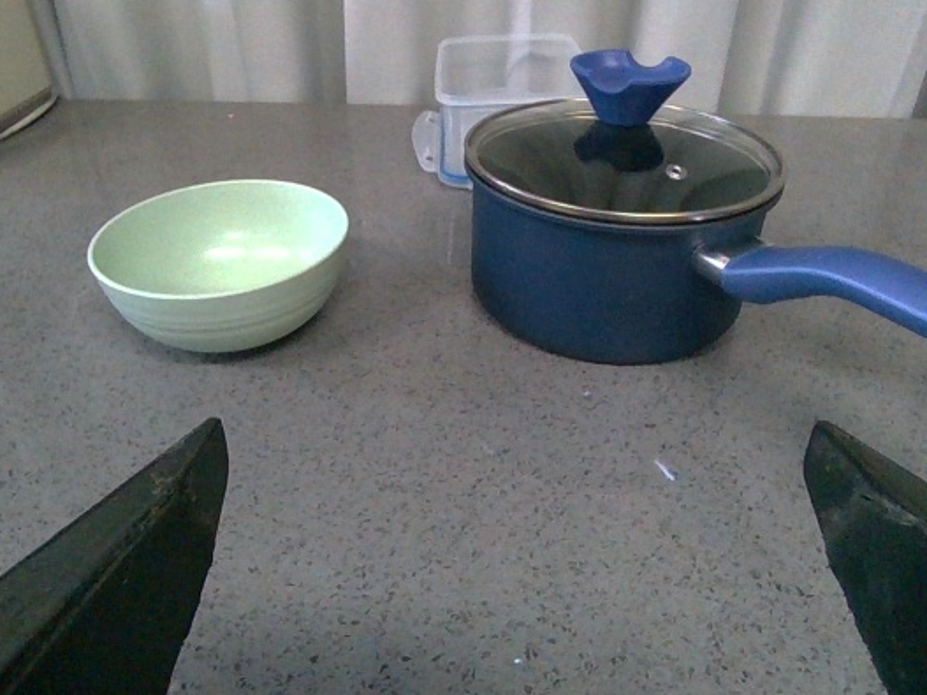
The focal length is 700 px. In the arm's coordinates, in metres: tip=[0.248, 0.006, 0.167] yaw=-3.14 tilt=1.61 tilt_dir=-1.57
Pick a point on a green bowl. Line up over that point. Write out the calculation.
Green bowl: at (218, 264)
Where the gripper would land: below the picture
Error right in the picture: about -0.153 m
Error up in the picture: about 0.309 m
Picture right, in the arm's axes = (cos(yaw), sin(yaw)) = (cos(-3.14), sin(-3.14)) = (-1.000, -0.002)
Picture up, in the arm's axes = (-sin(yaw), cos(yaw)) = (0.002, -1.000)
Move = error right * picture right + error up * picture up = -0.153 * (-1.000, -0.002) + 0.309 * (0.002, -1.000) = (0.154, -0.309) m
Target = tip + move = (0.248, 0.006) + (0.154, -0.309) = (0.402, -0.303) m
Length of the move = sqrt(0.154^2 + (-0.309)^2) = 0.345 m
Lined up before the move (within 0.02 m)? 0.345 >= 0.02, so no
